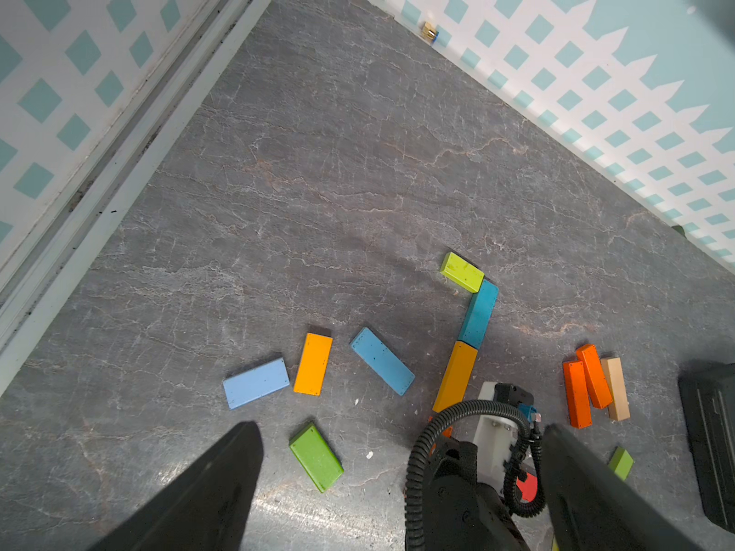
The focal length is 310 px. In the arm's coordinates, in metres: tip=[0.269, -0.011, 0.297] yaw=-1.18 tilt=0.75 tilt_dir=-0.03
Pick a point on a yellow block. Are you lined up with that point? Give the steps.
Yellow block: at (316, 349)
Where the gripper would land, going straight down: (312, 366)
Error right in the image ~ 0.004 m
Error up in the image ~ 0.018 m
Image right, in the arm's axes = (cos(yaw), sin(yaw)) = (cos(-1.18), sin(-1.18)) = (0.381, -0.925)
Image up, in the arm's axes = (-sin(yaw), cos(yaw)) = (0.925, 0.381)
Move = error right * image right + error up * image up = 0.004 * (0.381, -0.925) + 0.018 * (0.925, 0.381) = (0.018, 0.003) m
Target = tip + move = (0.269, -0.011) + (0.018, 0.003) = (0.287, -0.008) m
Length of the move = sqrt(0.018**2 + 0.003**2) = 0.018 m
Lined up (within 0.02 m)? 0.018 < 0.02, so yes
